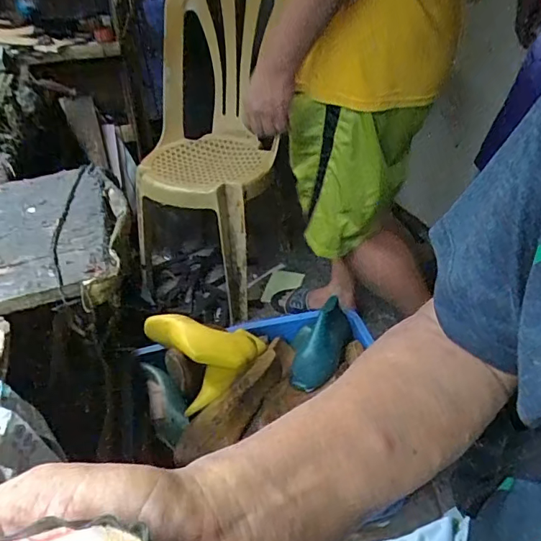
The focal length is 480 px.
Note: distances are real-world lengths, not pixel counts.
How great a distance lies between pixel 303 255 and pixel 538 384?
1446 mm

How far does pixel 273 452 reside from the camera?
0.725 feet

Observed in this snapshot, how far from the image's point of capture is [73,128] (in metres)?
1.465

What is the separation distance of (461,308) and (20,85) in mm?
1165

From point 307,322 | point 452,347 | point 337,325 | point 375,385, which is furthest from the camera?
point 307,322

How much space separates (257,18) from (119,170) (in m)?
0.689

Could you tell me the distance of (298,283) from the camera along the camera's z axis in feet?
5.378

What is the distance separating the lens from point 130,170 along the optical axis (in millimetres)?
1719

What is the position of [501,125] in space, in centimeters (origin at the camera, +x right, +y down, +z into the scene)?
(51.0, -32.0, 106.8)

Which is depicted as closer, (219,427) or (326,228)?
(219,427)

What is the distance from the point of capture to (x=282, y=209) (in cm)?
149.8

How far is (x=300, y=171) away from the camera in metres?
0.984

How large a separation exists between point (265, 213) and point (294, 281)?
300 mm

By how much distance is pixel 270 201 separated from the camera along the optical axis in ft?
4.700

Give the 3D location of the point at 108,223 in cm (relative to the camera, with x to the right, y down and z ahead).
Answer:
(-18.7, -5.5, 56.0)

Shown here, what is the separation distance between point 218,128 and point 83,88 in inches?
16.21

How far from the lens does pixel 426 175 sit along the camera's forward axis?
1183 mm

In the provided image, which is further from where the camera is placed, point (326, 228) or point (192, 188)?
point (192, 188)

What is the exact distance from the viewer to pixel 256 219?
4.696ft

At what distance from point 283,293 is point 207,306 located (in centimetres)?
25.3

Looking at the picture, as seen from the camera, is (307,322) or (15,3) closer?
(307,322)

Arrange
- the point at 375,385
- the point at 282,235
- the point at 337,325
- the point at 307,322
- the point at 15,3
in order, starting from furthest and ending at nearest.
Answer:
the point at 282,235 → the point at 15,3 → the point at 307,322 → the point at 337,325 → the point at 375,385

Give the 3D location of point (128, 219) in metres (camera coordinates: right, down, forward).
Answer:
(-0.171, -0.062, 0.584)
